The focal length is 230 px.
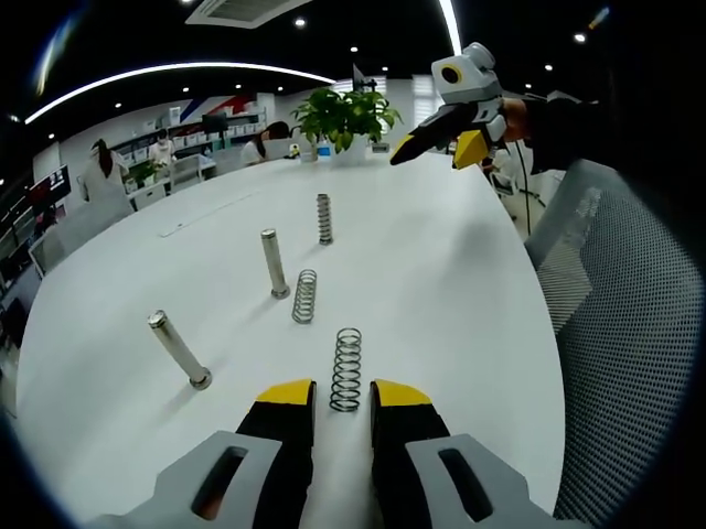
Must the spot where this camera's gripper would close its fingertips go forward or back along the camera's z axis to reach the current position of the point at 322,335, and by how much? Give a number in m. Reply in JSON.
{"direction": "forward", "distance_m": 0.040}

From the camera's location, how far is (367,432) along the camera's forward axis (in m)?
0.098

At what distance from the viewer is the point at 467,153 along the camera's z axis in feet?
0.546

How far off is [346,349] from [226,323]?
0.098 m

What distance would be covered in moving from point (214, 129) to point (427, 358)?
4570 millimetres

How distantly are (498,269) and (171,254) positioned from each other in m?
0.433

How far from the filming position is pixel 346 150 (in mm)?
775

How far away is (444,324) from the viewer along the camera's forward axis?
159 millimetres

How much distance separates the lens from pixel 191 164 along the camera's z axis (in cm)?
220.7

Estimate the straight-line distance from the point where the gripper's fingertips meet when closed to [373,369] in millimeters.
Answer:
20

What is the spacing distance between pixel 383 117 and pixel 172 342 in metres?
0.928

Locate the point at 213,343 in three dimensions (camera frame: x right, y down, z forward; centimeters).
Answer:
(-10.0, 5.2, 14.7)

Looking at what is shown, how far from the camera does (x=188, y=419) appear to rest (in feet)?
0.308

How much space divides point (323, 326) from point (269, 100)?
7593 millimetres

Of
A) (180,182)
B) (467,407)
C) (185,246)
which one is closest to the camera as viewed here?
(467,407)

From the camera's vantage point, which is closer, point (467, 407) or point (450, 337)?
point (467, 407)

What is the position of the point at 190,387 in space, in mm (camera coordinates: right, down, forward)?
(-103, 74, 113)

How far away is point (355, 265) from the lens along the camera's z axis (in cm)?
23.0

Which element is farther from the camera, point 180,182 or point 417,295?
point 180,182

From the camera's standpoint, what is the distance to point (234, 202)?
477mm

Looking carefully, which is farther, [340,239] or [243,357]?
[340,239]

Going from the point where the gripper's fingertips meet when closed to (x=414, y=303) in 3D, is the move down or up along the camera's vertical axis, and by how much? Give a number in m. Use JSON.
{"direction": "up", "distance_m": 0.035}

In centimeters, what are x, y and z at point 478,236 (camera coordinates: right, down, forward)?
(18.0, -5.2, 28.5)

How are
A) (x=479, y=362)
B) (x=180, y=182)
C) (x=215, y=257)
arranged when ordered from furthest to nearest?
(x=180, y=182), (x=215, y=257), (x=479, y=362)

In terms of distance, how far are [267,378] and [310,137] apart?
3.117 ft

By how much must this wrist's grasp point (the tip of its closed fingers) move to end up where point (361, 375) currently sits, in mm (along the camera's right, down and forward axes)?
(4, 2, 13)

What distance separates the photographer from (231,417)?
0.101 meters
